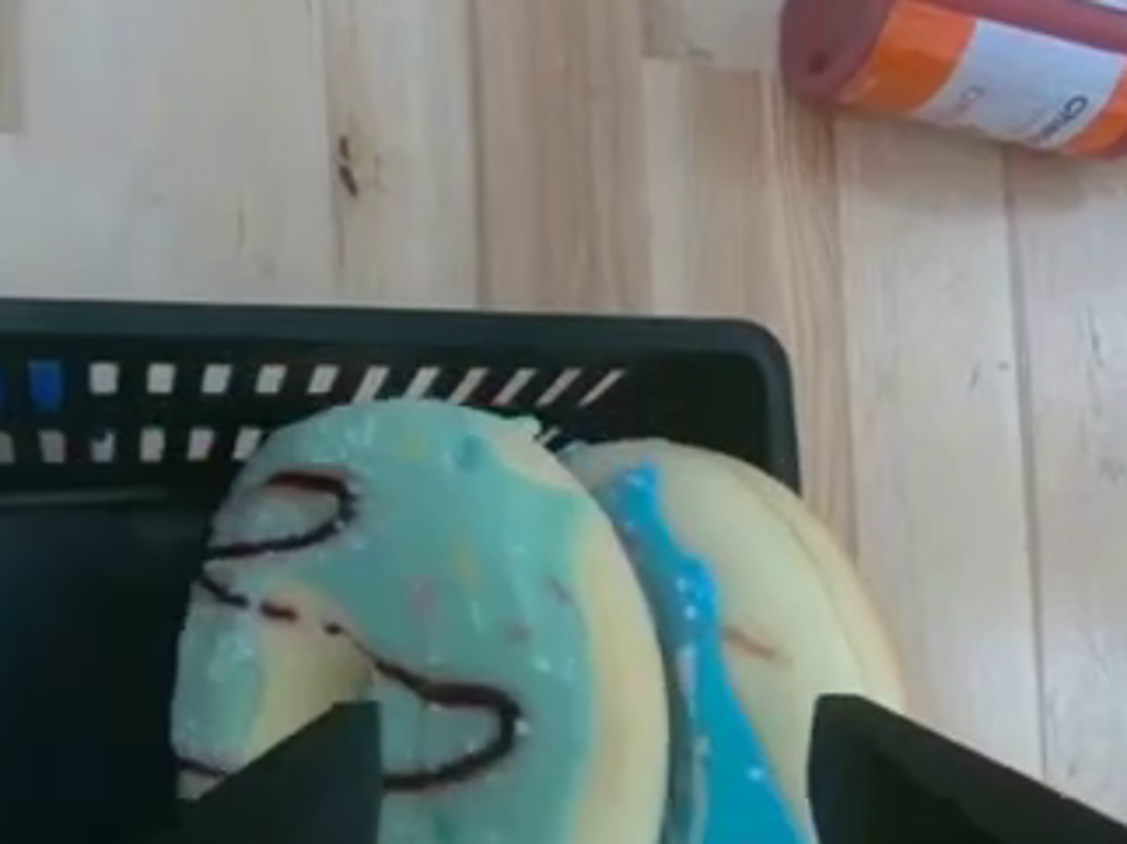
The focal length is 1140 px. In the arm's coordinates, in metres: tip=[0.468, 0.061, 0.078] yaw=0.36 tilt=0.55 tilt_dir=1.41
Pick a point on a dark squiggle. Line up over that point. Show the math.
Dark squiggle: at (505, 726)
Where the gripper would land: (567, 734)
Error right in the picture ≈ -0.006 m
Error up in the picture ≈ 0.001 m
Picture right, in the arm's axes = (cos(yaw), sin(yaw)) = (cos(0.36), sin(0.36)) = (0.936, 0.352)
Picture up, in the arm's axes = (-sin(yaw), cos(yaw)) = (-0.352, 0.936)
Move = error right · picture right + error up · picture up = -0.006 · (0.936, 0.352) + 0.001 · (-0.352, 0.936) = (-0.006, -0.001) m
Target = tip + move = (0.468, 0.061) + (-0.006, -0.001) = (0.462, 0.060) m
Length of the move = √((-0.006)² + (-0.001)²) = 0.006 m
Lined up already (within 0.02 m)? 0.006 < 0.02, so yes
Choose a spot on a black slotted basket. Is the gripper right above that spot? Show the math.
Black slotted basket: at (82, 358)
Where the gripper would land: (567, 734)
Error right in the picture ≈ -0.053 m
Error up in the picture ≈ 0.046 m
Picture right, in the arm's axes = (cos(yaw), sin(yaw)) = (cos(0.36), sin(0.36)) = (0.936, 0.352)
Picture up, in the arm's axes = (-sin(yaw), cos(yaw)) = (-0.352, 0.936)
Move = error right · picture right + error up · picture up = -0.053 · (0.936, 0.352) + 0.046 · (-0.352, 0.936) = (-0.066, 0.024) m
Target = tip + move = (0.468, 0.061) + (-0.066, 0.024) = (0.402, 0.085) m
Length of the move = √((-0.066)² + 0.024²) = 0.070 m
Lined up (within 0.02 m)? 0.070 ≥ 0.02, so no
